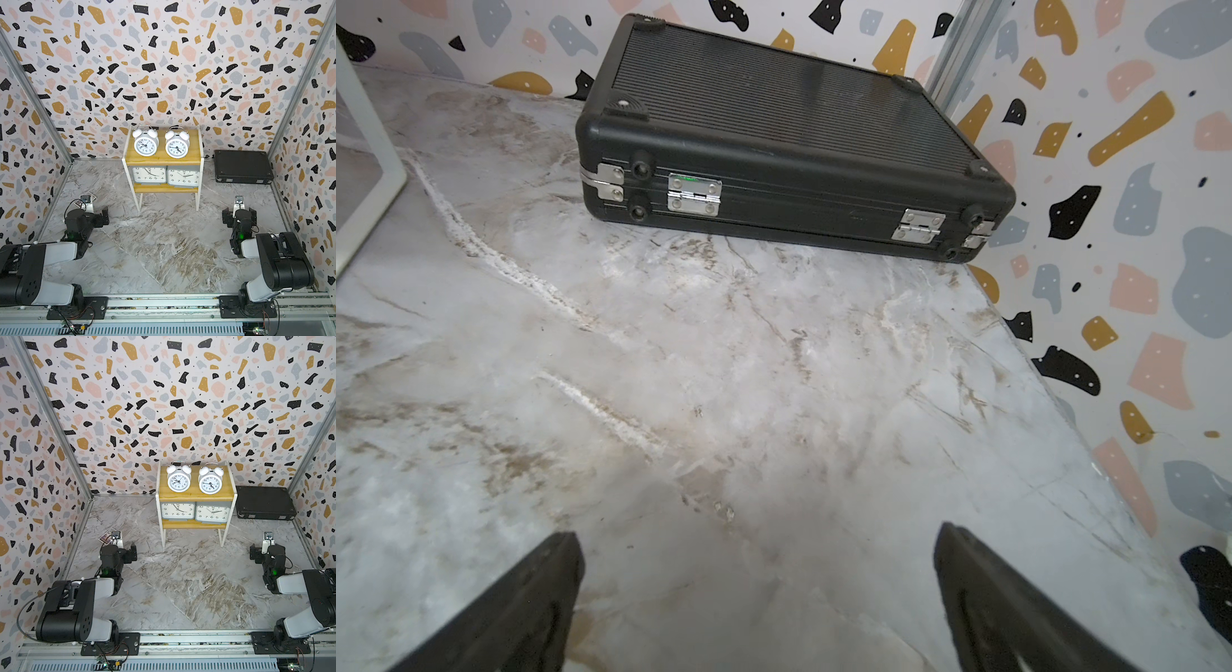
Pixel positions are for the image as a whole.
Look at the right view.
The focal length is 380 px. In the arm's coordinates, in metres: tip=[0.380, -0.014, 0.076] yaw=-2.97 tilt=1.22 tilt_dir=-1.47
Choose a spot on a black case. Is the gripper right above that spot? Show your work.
Black case: pixel (782, 110)
Going straight down, the gripper lands at: (729, 597)
Error right in the image ≈ 0.011 m
Error up in the image ≈ 0.267 m
Image right, in the arm's axes = (cos(yaw), sin(yaw)) = (cos(-2.97), sin(-2.97)) = (-0.985, -0.171)
Image up, in the arm's axes = (-sin(yaw), cos(yaw)) = (0.171, -0.985)
Move = error right × image right + error up × image up = 0.011 × (-0.985, -0.171) + 0.267 × (0.171, -0.985) = (0.035, -0.265) m
Goal = tip + move = (0.380, -0.014) + (0.035, -0.265) = (0.415, -0.279) m
Length of the move = √(0.035² + (-0.265)²) = 0.267 m
Lined up (within 0.02 m)? 0.267 ≥ 0.02, so no
